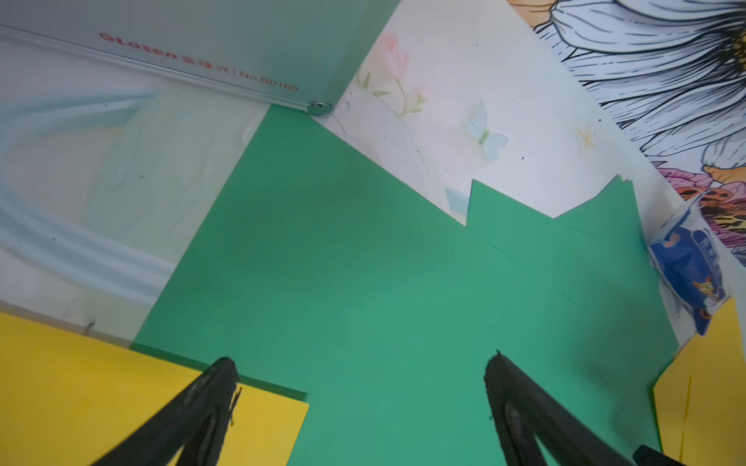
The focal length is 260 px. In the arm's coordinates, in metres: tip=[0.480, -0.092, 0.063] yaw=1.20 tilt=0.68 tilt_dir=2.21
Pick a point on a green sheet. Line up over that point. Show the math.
Green sheet: at (361, 303)
Spot straight below the gripper: (328, 334)
Gap right in the image ≈ 0.021 m
Gap up in the image ≈ 0.013 m
Image right, in the arm's axes = (cos(yaw), sin(yaw)) = (cos(1.20), sin(1.20)) = (0.362, 0.932)
Image up, in the arm's axes = (-sin(yaw), cos(yaw)) = (-0.932, 0.362)
Move = gap right × image right + gap up × image up = 0.021 × (0.362, 0.932) + 0.013 × (-0.932, 0.362) = (-0.005, 0.024) m
New position = tip + move = (0.480, -0.092) + (-0.005, 0.024) = (0.475, -0.068) m
Distance to move = √((-0.005)² + 0.024²) = 0.025 m
Lined up before moving (within 0.02 m)? 0.025 ≥ 0.02, so no
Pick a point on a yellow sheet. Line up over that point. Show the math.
Yellow sheet: at (81, 389)
Spot straight below the gripper: (328, 334)
Gap right in the image ≈ -0.098 m
Gap up in the image ≈ -0.008 m
Image right, in the arm's axes = (cos(yaw), sin(yaw)) = (cos(1.20), sin(1.20)) = (0.362, 0.932)
Image up, in the arm's axes = (-sin(yaw), cos(yaw)) = (-0.932, 0.362)
Move = gap right × image right + gap up × image up = -0.098 × (0.362, 0.932) + (-0.008) × (-0.932, 0.362) = (-0.028, -0.094) m
New position = tip + move = (0.480, -0.092) + (-0.028, -0.094) = (0.452, -0.186) m
Distance to move = √((-0.028)² + (-0.094)²) = 0.098 m
Lined up before moving (within 0.02 m)? 0.098 ≥ 0.02, so no
